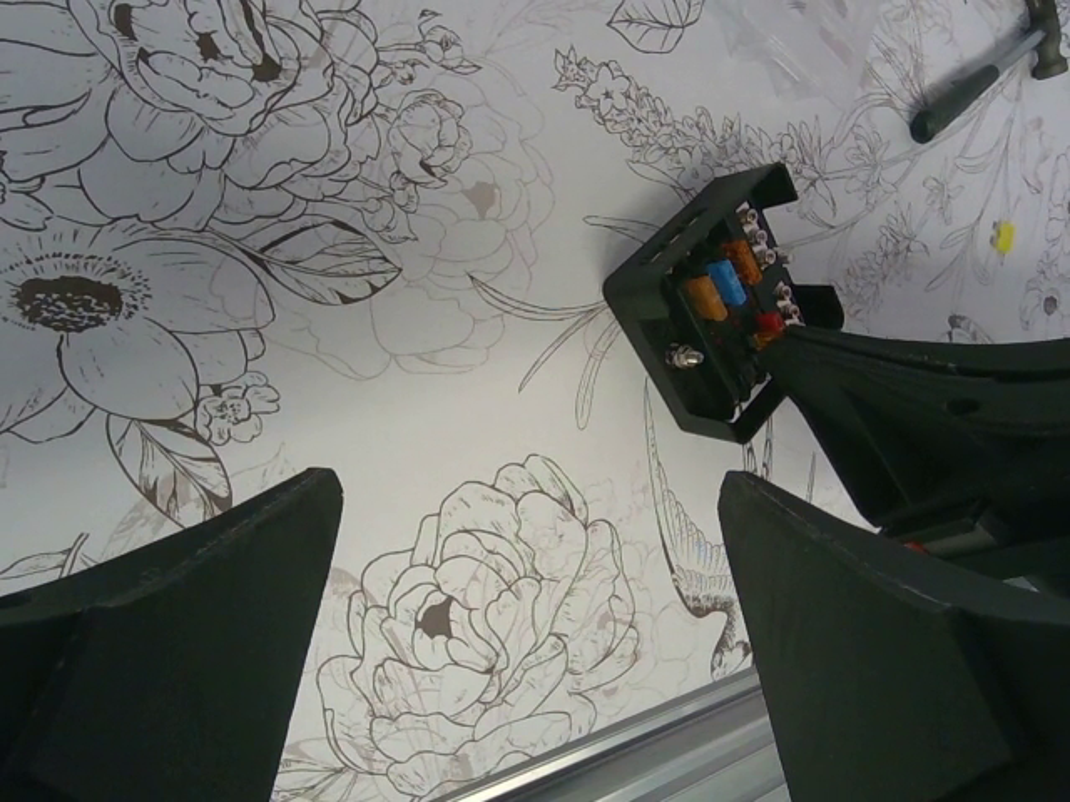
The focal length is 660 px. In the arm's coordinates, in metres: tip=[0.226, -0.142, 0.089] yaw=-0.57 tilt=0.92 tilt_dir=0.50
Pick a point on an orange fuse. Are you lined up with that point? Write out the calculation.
Orange fuse: pixel (699, 288)
Spot straight below the gripper: (382, 433)
Error right in the picture ≈ 0.115 m
Error up in the picture ≈ 0.051 m
Picture right, in the arm's axes = (cos(yaw), sin(yaw)) = (cos(-0.57), sin(-0.57)) = (0.842, -0.540)
Picture up, in the arm's axes = (-sin(yaw), cos(yaw)) = (0.540, 0.842)
Move = error right × picture right + error up × picture up = 0.115 × (0.842, -0.540) + 0.051 × (0.540, 0.842) = (0.124, -0.019) m
Goal = tip + move = (0.226, -0.142) + (0.124, -0.019) = (0.350, -0.161) m
Distance to move = √(0.124² + (-0.019)²) = 0.125 m
Lined up (within 0.02 m)? 0.125 ≥ 0.02, so no
